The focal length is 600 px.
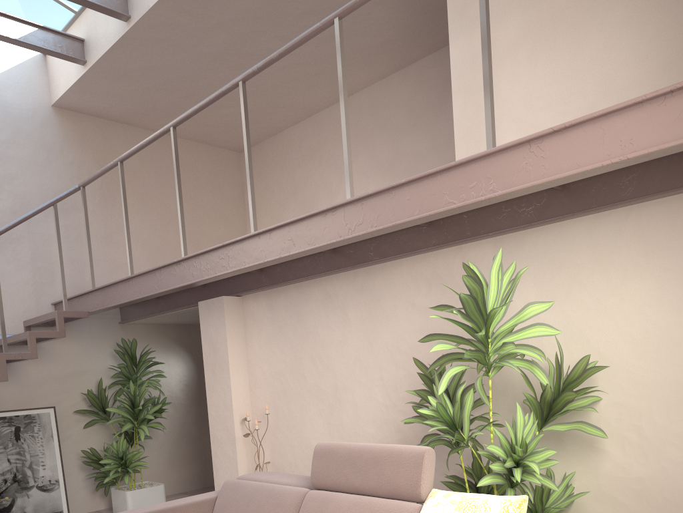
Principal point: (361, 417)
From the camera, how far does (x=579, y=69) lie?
312 centimetres

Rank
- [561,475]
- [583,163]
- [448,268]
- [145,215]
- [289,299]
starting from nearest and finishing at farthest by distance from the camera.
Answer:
[583,163] → [561,475] → [448,268] → [289,299] → [145,215]

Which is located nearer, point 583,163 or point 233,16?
point 583,163

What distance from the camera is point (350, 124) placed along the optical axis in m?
6.54

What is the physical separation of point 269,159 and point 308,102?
1.14m

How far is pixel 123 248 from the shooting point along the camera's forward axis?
22.3 ft

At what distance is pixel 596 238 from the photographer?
3.05 m

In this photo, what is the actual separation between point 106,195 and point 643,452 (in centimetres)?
617

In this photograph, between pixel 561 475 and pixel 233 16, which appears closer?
pixel 561 475

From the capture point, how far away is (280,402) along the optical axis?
497 cm

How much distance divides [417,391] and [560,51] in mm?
1928

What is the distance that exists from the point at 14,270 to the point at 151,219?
5.49 feet

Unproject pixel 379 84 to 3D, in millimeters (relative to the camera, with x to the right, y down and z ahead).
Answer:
(183, -3420, 6203)

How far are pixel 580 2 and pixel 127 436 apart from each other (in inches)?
217

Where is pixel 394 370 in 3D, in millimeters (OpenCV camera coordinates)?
(219, -322, 4075)

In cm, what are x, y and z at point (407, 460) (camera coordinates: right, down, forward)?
(22, 20, 287)

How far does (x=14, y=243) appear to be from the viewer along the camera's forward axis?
601 centimetres

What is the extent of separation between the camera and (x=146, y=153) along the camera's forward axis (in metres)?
6.99

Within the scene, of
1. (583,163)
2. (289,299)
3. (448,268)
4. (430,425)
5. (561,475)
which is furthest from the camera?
(289,299)

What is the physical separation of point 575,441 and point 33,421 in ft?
17.2

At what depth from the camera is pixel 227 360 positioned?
16.8ft

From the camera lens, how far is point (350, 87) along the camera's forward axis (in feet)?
20.7
